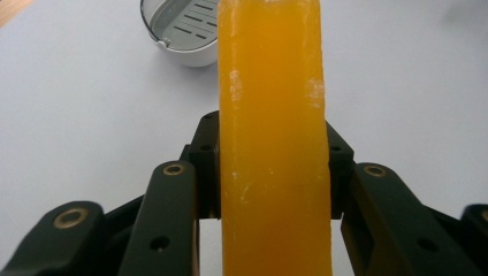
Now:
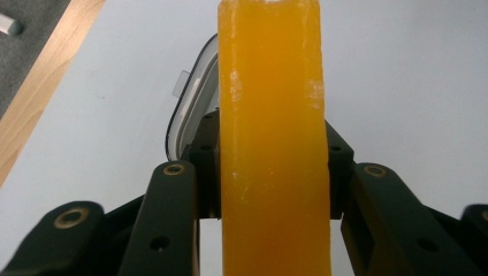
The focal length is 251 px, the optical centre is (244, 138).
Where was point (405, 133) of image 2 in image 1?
[345, 70]
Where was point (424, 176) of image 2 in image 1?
[352, 104]
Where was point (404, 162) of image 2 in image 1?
[339, 91]
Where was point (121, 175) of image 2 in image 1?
[96, 51]
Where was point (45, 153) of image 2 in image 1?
[35, 21]
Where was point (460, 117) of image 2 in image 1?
[393, 68]
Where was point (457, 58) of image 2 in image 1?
[400, 25]
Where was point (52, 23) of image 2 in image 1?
out of view
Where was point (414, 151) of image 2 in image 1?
[349, 84]
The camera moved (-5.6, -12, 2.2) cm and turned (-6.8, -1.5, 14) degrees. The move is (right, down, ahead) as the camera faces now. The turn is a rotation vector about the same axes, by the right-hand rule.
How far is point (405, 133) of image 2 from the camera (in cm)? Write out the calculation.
In image 1: (345, 70)
Lens distortion: small
Corrected for the turn = (345, 70) rotated by (6.8, 1.5, -14) degrees = (333, 11)
Shift in y = 11 - 133 = -122 px
Pixels from centre = 11 - 138 = -127 px
Depth = (focal length * move down - pixels from centre * move ahead) / shift = (251 * (-12) - (-127) * 2.2) / (-122) = (-3012 - (-279.4)) / (-122) = -2732.6 / (-122) = 22.4 cm
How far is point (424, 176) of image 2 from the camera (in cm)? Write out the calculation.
In image 1: (352, 104)
Lens distortion: small
Corrected for the turn = (352, 104) rotated by (6.8, 1.5, -14) degrees = (348, 45)
Shift in y = 45 - 176 = -131 px
Pixels from centre = 45 - 138 = -93 px
Depth = (focal length * move down - pixels from centre * move ahead) / shift = (251 * (-12) - (-93) * 2.2) / (-131) = (-3012 - (-204.6)) / (-131) = -2807.4 / (-131) = 21.4 cm
